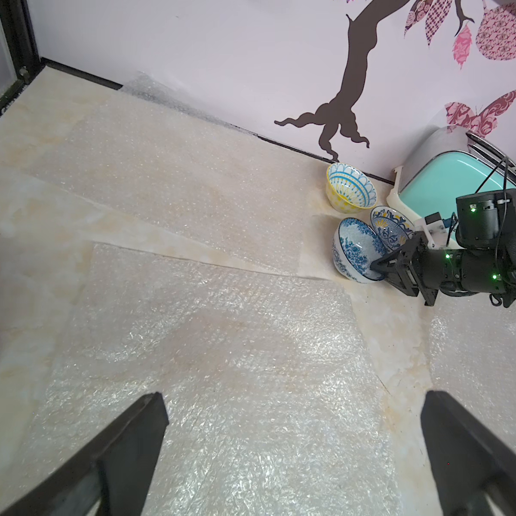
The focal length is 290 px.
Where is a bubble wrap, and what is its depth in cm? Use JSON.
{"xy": [247, 346], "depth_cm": 37.4}
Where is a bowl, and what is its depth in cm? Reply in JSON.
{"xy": [350, 188], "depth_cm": 62.9}
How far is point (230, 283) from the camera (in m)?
0.414
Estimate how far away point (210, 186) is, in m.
0.499
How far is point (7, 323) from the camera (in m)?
0.294
